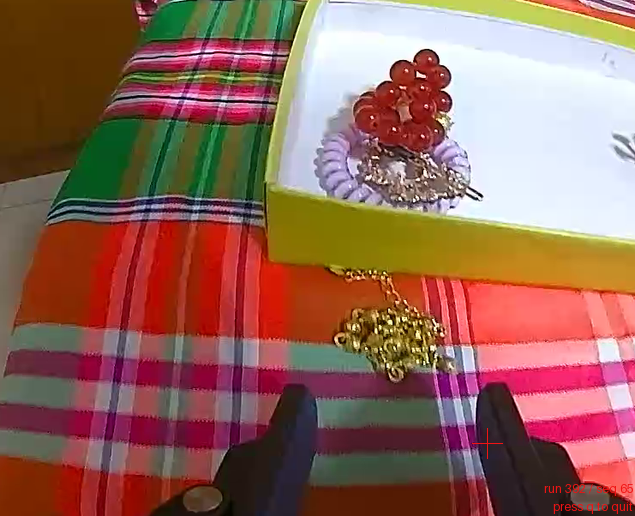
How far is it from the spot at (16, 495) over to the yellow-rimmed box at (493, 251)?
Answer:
15.9 centimetres.
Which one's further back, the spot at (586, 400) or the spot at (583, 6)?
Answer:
The spot at (583, 6).
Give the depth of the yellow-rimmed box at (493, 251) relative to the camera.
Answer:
15.2 centimetres.
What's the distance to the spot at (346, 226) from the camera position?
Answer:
14.9 centimetres.
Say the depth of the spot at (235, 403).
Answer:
14.2 centimetres.
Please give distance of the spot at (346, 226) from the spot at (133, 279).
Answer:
7.1 centimetres.
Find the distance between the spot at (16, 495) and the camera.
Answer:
12.1 centimetres.
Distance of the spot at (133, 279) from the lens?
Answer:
16.4 centimetres.
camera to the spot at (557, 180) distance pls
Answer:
19.6 centimetres.
